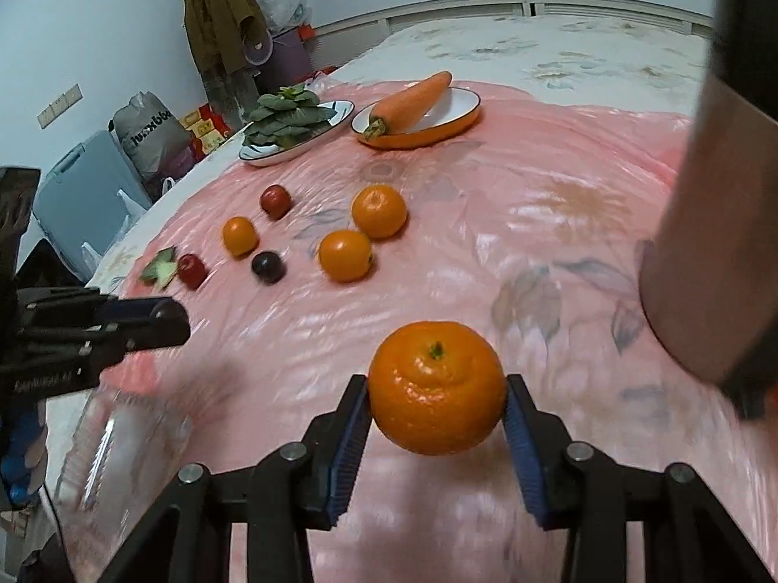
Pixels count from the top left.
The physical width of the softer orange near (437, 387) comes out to 4.1cm.
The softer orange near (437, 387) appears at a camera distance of 9.5cm.
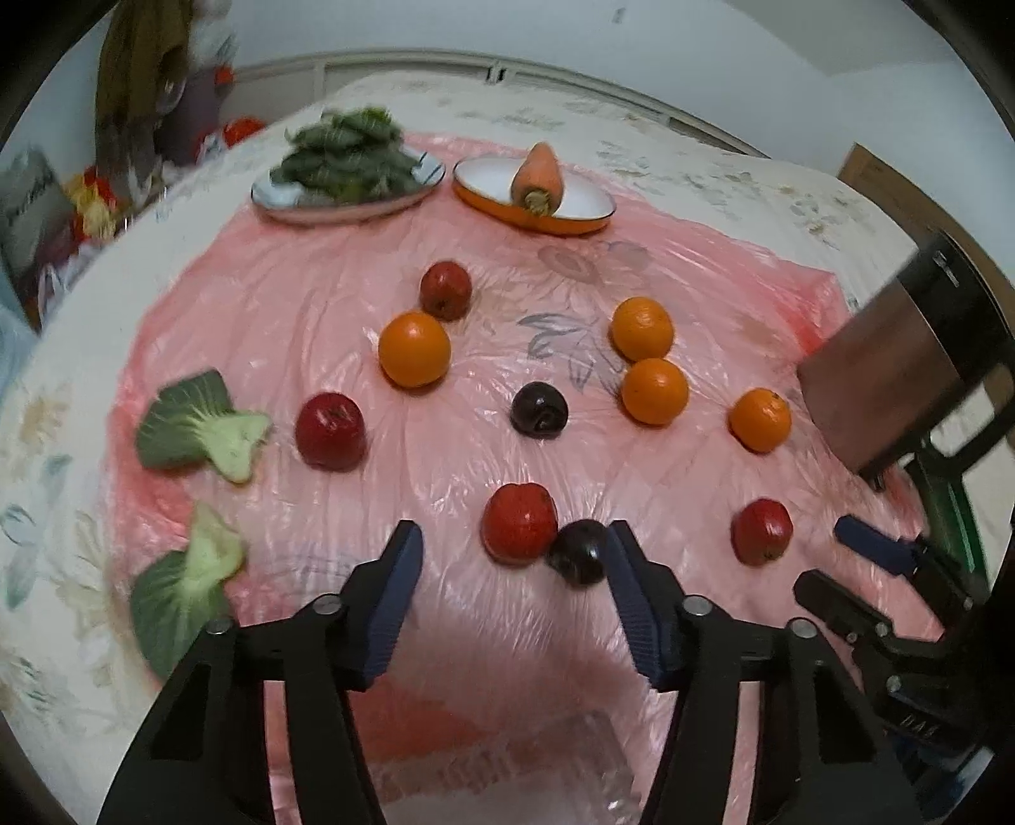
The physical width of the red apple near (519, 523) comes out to 3.1cm.
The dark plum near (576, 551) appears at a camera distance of 15.3cm.
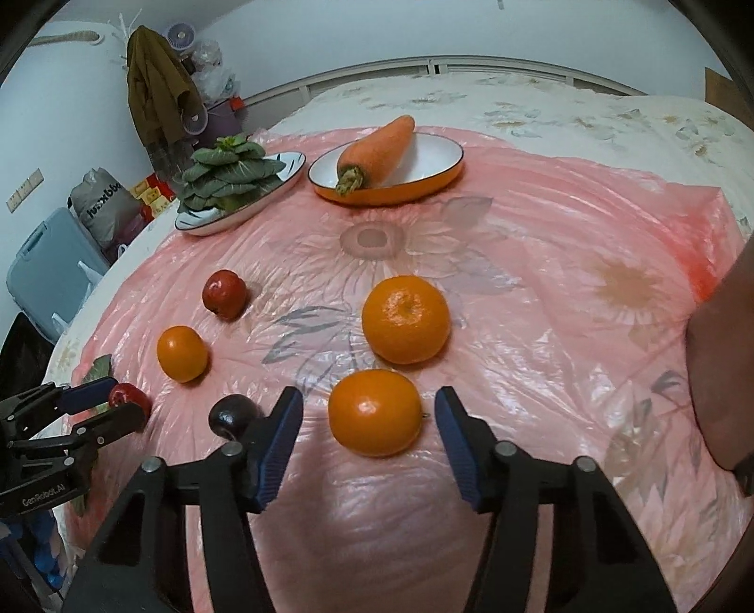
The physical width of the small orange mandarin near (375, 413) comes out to 4.0cm.
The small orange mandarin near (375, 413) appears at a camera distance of 10.9cm.
